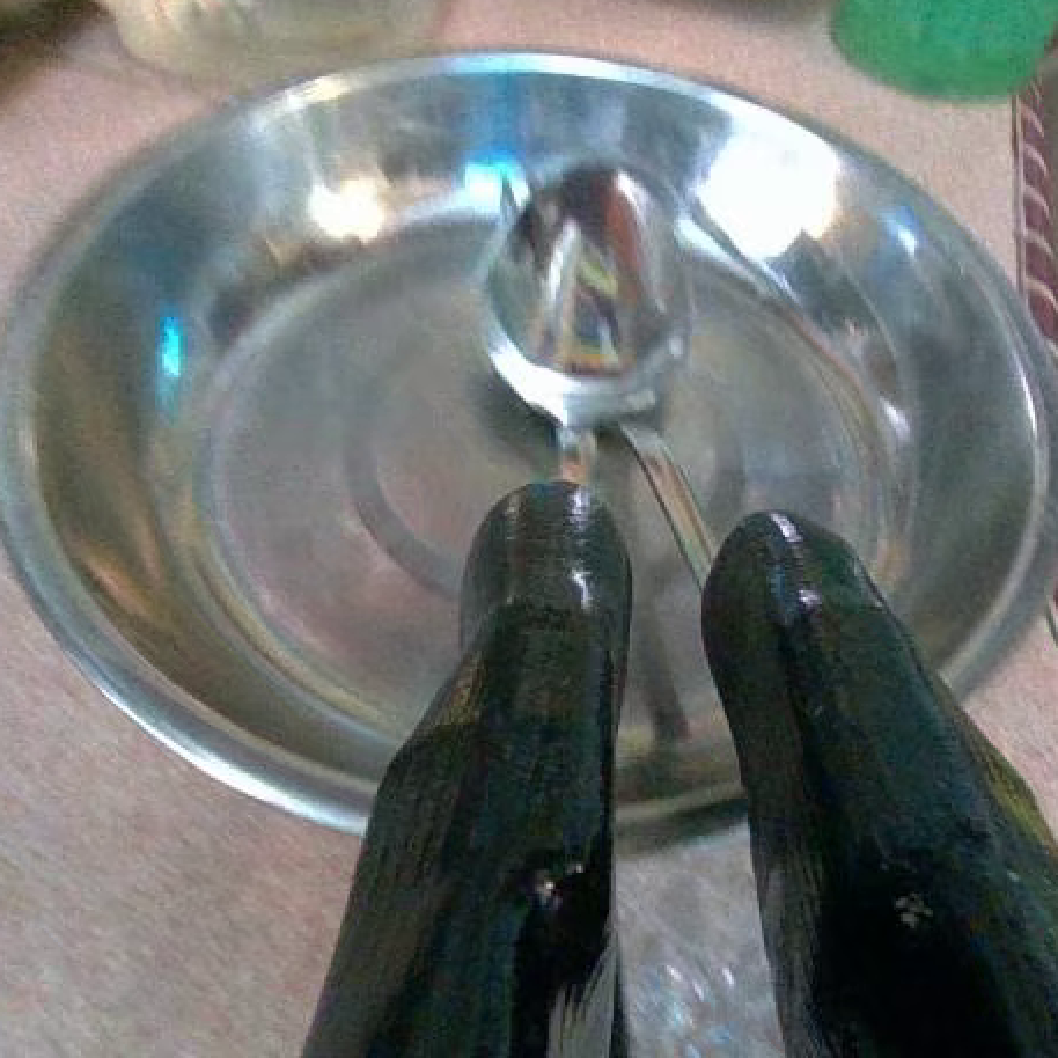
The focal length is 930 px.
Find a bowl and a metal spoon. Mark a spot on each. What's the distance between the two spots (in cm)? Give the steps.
Bowl: pixel (258, 434), depth ≈ 16.9 cm
Metal spoon: pixel (616, 334), depth ≈ 17.3 cm
Difference in the image plane ≈ 6.8 cm
Depth difference = 17.3 - 16.9 = 0.4 cm
Straight-line distance = √(difference in the image plane² + depth difference²) = √(6.8² + 0.4²) = 6.8 cm
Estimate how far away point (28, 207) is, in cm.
19.9
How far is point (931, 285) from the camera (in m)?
0.175
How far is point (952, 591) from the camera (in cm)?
14.5
